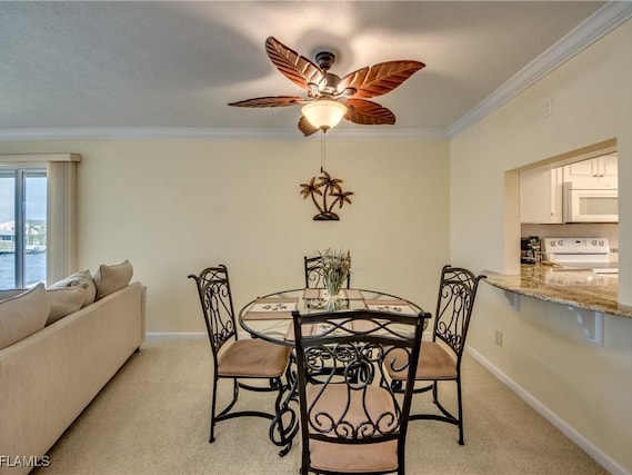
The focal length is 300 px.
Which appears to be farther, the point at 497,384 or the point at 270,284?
the point at 270,284

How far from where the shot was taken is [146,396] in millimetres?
2444

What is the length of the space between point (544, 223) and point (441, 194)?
1098 millimetres

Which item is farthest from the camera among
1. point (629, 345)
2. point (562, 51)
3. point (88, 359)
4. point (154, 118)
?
point (154, 118)

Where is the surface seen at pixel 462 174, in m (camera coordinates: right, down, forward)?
(1.63, -0.70, 3.24)

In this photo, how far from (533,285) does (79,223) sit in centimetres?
465

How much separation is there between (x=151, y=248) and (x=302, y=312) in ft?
8.12

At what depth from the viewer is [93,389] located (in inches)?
88.1

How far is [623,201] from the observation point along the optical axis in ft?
4.89

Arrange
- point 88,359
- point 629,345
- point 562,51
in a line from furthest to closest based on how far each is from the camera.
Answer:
point 88,359
point 562,51
point 629,345

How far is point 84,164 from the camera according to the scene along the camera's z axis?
3640 millimetres

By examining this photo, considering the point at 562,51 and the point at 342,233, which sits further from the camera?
the point at 342,233

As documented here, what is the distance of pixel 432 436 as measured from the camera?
1.91m

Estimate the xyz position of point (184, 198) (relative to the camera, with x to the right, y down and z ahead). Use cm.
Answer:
(-155, -46, 363)

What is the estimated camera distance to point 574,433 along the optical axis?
1.80 m

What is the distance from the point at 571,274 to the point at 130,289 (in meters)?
4.02

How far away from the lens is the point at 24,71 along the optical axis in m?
2.34

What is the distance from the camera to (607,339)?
5.29 feet

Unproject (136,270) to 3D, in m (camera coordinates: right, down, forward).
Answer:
(-2.13, 0.39, 3.65)

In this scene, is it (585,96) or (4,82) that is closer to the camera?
(585,96)

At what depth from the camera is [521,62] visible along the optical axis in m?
2.05

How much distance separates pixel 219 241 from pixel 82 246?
1602 millimetres

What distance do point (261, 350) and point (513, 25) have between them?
8.30 feet
